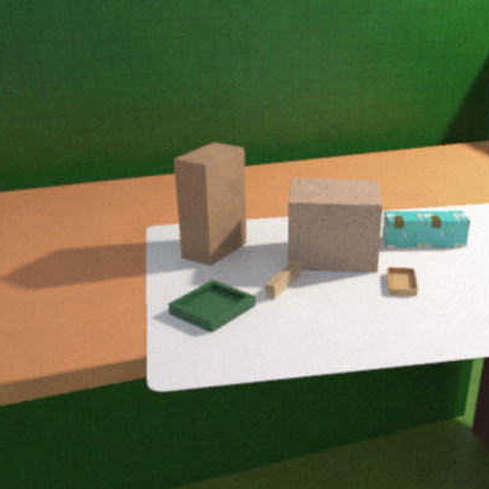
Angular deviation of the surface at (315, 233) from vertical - 0 deg
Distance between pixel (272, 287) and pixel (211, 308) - 8 cm
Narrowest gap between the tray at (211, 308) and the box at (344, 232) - 10 cm
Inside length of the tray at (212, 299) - 7 cm
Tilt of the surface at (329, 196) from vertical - 90 deg
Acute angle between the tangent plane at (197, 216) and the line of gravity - 0 deg
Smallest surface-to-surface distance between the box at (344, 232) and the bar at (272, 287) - 1 cm
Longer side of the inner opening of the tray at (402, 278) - 6 cm
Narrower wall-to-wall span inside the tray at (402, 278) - 3 cm
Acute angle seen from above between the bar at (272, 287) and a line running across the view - 60 deg
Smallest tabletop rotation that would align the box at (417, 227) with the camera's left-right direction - 1 deg
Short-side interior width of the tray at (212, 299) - 6 cm
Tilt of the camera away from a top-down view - 65 deg
